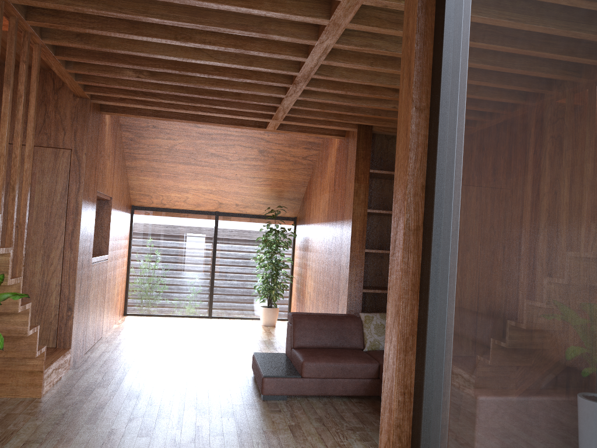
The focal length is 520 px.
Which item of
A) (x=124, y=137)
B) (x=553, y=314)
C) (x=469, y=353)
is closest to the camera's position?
(x=553, y=314)

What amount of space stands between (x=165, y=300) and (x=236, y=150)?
2.51 m

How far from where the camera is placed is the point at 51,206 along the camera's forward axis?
4331 millimetres

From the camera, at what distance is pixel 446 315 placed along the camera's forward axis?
1322 millimetres

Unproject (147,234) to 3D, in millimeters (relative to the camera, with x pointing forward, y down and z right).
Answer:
(7391, 103, -2276)

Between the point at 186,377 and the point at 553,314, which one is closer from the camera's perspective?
the point at 553,314

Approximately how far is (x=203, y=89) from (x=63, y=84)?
50.2 inches

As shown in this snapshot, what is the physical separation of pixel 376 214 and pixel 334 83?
1784 millimetres

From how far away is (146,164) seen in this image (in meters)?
6.60

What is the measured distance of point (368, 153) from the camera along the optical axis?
4.90 metres

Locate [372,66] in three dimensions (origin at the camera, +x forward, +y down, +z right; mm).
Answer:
(3190, -992, 403)

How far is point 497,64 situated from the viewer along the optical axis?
3.83 ft

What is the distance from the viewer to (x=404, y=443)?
141cm

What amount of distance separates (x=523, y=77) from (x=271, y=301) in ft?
21.4

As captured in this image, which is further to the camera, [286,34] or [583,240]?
[286,34]

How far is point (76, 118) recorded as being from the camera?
438 centimetres

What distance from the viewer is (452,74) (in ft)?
4.53

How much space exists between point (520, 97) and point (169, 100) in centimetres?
369

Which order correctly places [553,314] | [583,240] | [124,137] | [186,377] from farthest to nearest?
[124,137] > [186,377] > [553,314] > [583,240]

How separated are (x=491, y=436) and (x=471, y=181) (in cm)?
57

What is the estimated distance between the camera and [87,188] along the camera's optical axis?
4.54 metres

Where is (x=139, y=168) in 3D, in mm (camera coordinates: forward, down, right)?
(6655, -748, -2155)

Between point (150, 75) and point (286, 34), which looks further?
point (150, 75)
